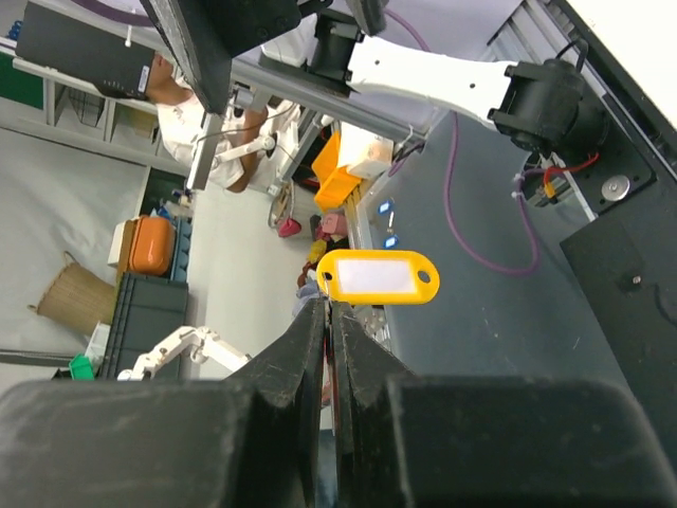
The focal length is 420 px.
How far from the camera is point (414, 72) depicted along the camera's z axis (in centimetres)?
47.9

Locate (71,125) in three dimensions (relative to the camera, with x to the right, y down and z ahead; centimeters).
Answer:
(-169.4, -81.2, 263.2)

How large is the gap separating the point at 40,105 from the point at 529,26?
2.977 m

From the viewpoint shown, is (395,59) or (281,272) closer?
(395,59)

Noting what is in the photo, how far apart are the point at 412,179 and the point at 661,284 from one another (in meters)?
0.491

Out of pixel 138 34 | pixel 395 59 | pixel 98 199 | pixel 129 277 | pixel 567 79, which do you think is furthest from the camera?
pixel 98 199

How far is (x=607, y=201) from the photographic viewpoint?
465 mm

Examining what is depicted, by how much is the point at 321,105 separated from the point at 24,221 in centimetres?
252.4

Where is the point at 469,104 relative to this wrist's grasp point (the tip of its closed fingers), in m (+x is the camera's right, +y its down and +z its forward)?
(0.149, -0.182, 0.307)

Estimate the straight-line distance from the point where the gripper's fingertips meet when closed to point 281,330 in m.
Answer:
2.483

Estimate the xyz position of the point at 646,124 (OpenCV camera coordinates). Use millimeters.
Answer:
(343, -141, 454)

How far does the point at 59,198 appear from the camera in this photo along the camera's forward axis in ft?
8.664

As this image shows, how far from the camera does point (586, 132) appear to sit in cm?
46.7

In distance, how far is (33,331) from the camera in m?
2.164

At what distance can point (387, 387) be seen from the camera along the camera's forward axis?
3.3 cm

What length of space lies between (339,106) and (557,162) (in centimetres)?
37.7

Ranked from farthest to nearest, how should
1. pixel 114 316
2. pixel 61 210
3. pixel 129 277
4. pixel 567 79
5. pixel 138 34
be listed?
pixel 61 210
pixel 129 277
pixel 114 316
pixel 138 34
pixel 567 79

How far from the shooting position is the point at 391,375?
0.079 meters

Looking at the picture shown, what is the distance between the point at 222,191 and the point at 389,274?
3017 millimetres

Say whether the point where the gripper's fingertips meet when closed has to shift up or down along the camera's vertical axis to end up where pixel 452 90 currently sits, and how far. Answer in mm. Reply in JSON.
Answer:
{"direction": "up", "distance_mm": 200}

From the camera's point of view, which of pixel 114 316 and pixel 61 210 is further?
pixel 61 210

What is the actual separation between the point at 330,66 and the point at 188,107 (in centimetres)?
106.6

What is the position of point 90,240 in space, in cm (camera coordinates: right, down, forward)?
(-153.8, -7.3, 258.4)

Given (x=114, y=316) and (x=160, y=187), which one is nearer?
(x=114, y=316)

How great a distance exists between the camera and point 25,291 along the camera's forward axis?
2.256 m

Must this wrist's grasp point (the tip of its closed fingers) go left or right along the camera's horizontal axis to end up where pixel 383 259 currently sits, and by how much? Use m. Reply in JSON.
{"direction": "right", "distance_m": 0.021}

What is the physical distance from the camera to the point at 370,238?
93.1 cm
